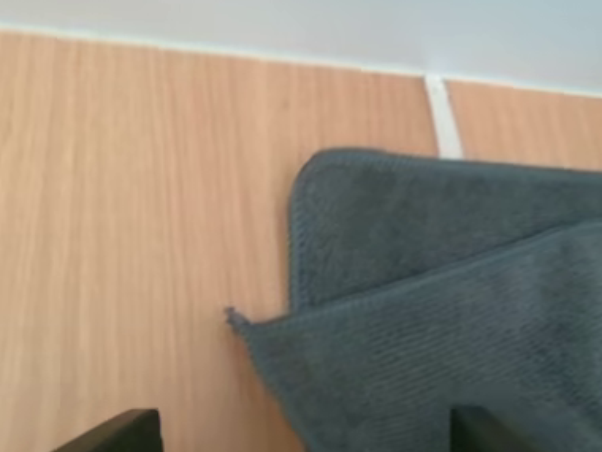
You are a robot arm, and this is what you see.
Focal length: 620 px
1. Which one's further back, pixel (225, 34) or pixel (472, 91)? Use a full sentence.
Of the pair pixel (225, 34) and pixel (472, 91), the one farther out is pixel (472, 91).
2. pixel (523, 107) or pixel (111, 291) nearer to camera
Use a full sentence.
The nearer to the camera, of pixel (523, 107) and pixel (111, 291), is pixel (111, 291).
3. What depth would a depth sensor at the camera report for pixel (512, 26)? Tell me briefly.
The camera's distance to pixel (512, 26) comes out to 21.9 centimetres.
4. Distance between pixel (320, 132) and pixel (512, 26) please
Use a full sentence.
A string stretched from pixel (320, 132) to pixel (512, 26) would measure 7.9 centimetres.
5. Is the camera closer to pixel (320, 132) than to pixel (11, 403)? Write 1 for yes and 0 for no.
0
